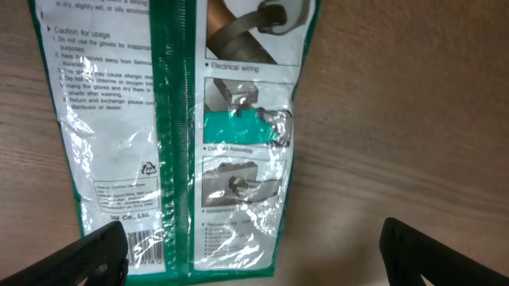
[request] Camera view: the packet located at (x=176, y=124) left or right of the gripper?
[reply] left
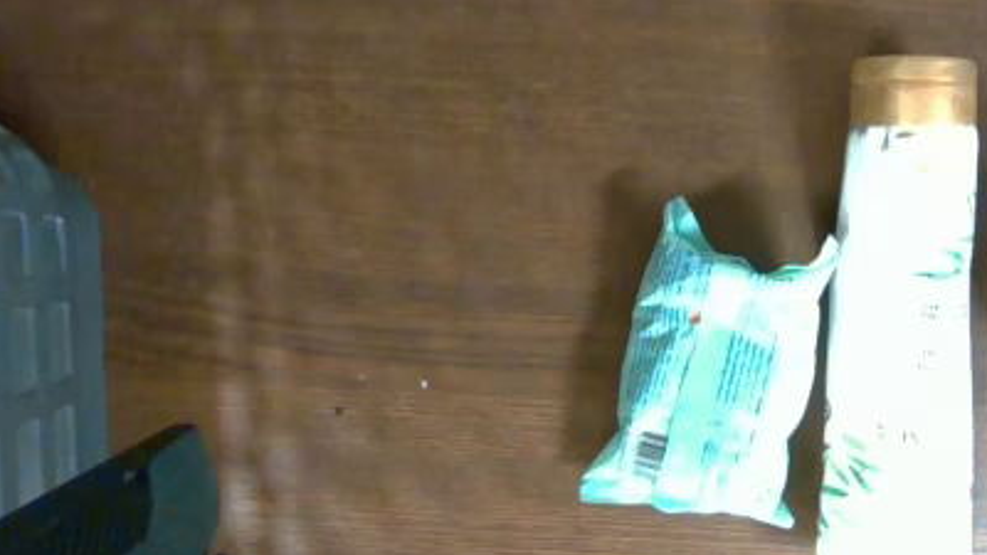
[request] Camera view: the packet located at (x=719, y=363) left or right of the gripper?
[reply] right
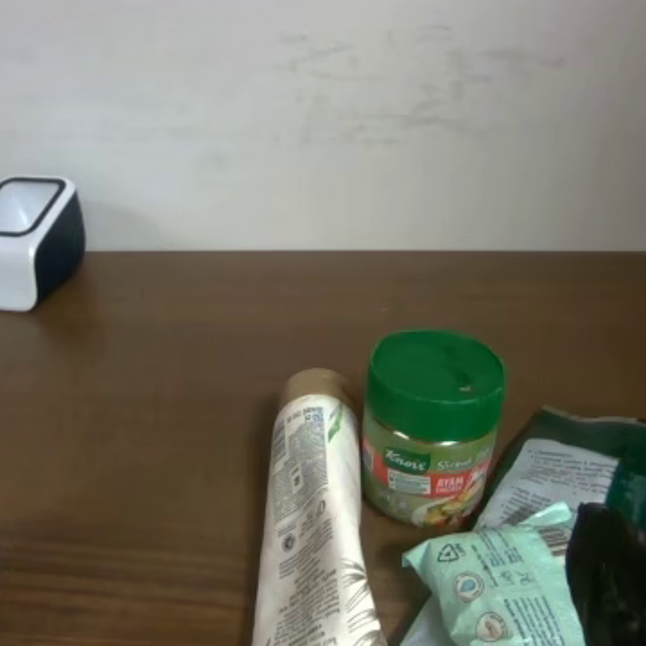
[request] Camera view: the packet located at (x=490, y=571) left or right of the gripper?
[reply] right
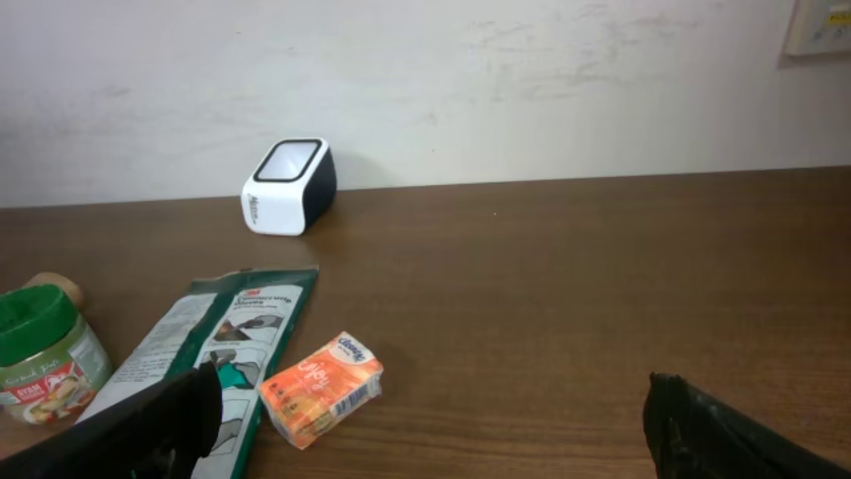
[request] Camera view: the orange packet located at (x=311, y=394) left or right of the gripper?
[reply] left
